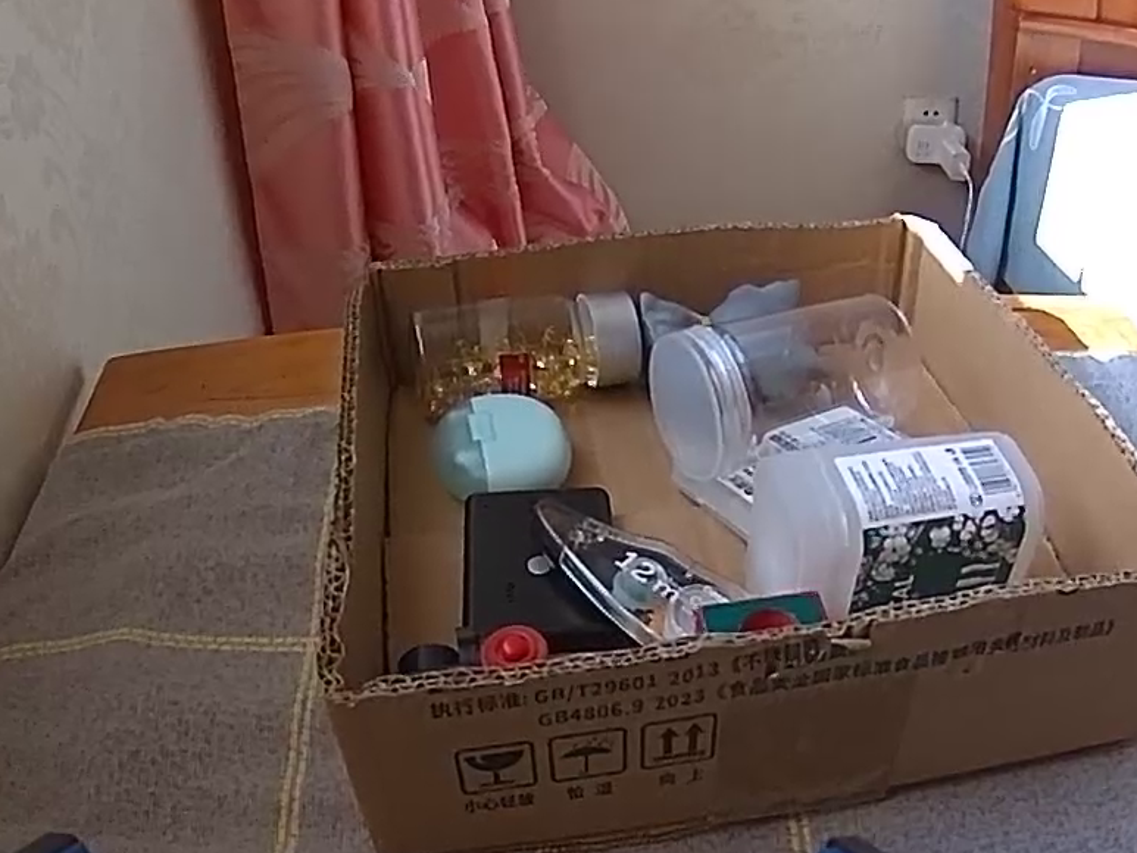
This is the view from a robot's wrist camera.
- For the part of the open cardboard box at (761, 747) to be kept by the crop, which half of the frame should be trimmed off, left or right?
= left
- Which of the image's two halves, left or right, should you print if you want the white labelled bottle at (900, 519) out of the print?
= left
